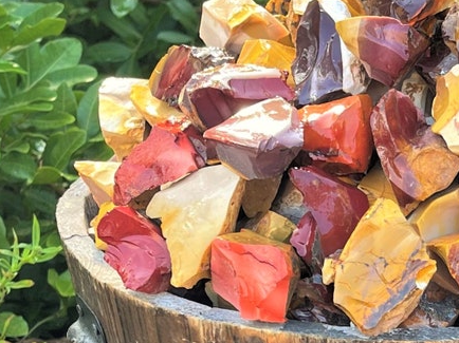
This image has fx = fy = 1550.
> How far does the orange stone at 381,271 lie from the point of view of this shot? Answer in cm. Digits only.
66.1
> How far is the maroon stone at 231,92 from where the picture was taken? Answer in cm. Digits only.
70.1
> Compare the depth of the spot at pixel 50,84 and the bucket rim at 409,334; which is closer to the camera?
bucket rim at 409,334
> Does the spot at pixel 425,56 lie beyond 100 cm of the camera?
no
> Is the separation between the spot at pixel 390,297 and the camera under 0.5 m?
no
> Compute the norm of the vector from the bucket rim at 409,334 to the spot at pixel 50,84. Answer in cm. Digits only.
41.7
